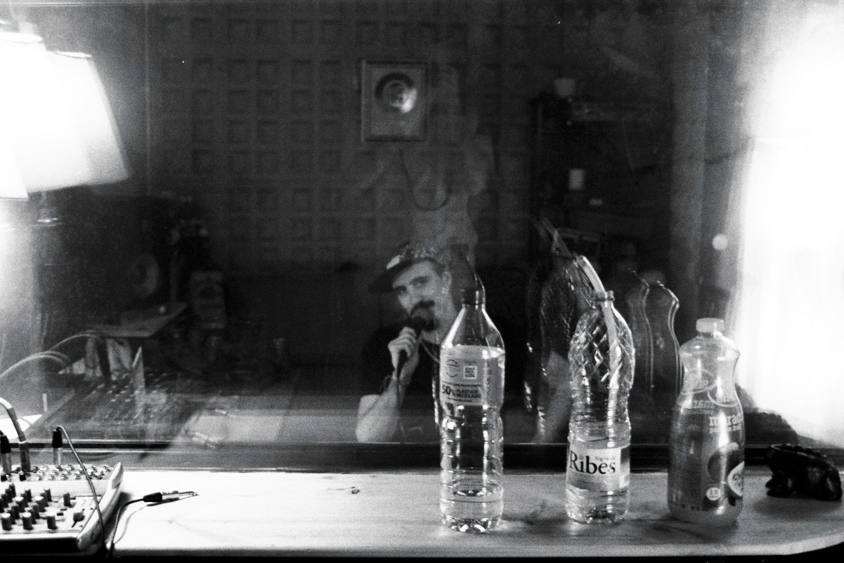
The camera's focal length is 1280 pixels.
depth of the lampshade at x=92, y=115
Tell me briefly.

178 cm, roughly.

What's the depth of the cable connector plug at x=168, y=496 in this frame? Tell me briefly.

Close to 166 cm.

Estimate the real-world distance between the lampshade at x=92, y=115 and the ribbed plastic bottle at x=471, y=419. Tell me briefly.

About 67 cm.

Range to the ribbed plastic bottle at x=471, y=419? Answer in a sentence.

The camera is 172 cm from the ribbed plastic bottle at x=471, y=419.

